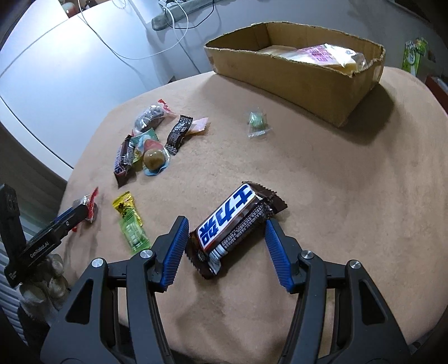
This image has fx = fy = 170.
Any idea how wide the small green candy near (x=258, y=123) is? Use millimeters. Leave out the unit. 22
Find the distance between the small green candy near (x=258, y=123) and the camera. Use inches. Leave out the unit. 6.8
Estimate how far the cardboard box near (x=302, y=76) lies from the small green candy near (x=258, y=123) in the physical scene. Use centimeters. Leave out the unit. 7.0
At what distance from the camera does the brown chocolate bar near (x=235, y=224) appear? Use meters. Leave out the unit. 0.112
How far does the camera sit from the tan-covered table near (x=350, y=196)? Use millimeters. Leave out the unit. 112
